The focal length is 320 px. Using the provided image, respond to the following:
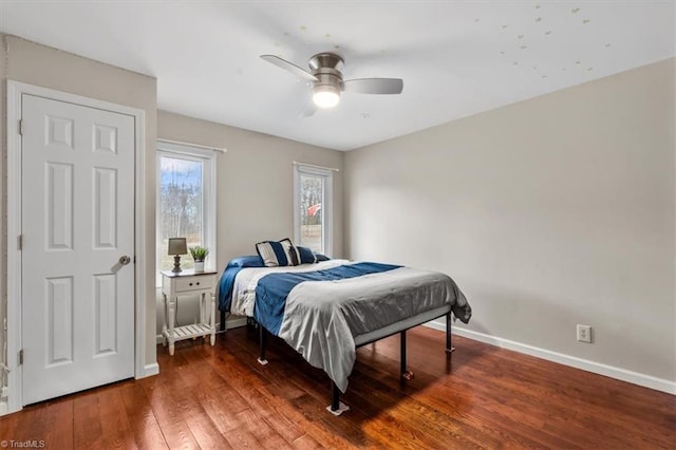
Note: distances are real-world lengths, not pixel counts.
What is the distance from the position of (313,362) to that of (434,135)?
2977 mm

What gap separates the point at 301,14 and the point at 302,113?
948mm

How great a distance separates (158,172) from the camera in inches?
132

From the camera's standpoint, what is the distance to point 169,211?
347 centimetres

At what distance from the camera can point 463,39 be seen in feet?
6.79

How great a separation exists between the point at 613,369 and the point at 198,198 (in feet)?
14.0

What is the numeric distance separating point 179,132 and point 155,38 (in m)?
1.52

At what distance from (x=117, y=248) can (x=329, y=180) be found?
10.1 ft

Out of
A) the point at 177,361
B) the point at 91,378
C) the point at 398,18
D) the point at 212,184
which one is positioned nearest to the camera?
the point at 398,18

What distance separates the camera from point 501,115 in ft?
10.6

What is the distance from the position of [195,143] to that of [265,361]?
2.46m

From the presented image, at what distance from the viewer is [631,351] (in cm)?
248

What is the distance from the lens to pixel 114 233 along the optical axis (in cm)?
241

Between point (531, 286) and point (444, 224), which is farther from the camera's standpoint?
point (444, 224)

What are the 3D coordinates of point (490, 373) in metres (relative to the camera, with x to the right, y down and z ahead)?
(1.28, 1.24, 2.64)

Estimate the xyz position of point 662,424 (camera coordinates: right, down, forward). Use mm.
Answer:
(2015, 1235, 1957)

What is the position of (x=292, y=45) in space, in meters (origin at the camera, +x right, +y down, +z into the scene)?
(-0.31, -1.20, 2.12)

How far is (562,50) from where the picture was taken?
2.20 meters

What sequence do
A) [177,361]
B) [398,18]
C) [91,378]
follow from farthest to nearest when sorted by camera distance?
1. [177,361]
2. [91,378]
3. [398,18]

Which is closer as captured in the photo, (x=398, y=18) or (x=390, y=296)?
(x=398, y=18)

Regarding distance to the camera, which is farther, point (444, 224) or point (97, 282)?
point (444, 224)

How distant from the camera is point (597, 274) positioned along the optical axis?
8.71 feet

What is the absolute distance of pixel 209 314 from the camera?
355 centimetres
